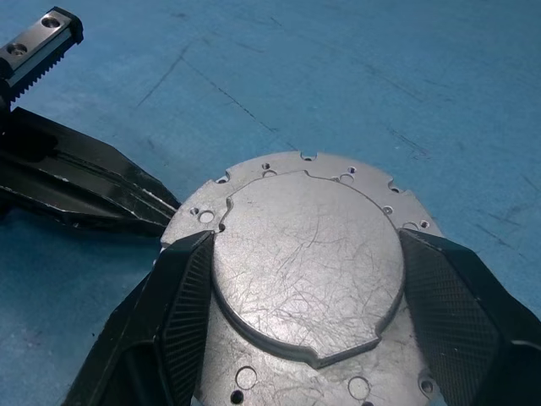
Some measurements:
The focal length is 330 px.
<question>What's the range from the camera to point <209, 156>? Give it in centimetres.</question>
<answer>It's 18 centimetres away.</answer>
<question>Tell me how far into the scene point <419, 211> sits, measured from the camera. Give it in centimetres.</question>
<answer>11 centimetres from the camera.</answer>
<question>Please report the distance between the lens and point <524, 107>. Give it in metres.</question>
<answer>That's 0.21 metres.</answer>
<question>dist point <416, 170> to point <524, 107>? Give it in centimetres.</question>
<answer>About 10 centimetres.</answer>
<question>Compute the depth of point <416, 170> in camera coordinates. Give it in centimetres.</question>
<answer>Somewhere near 18 centimetres.</answer>
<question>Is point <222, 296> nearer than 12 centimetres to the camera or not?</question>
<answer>Yep.</answer>
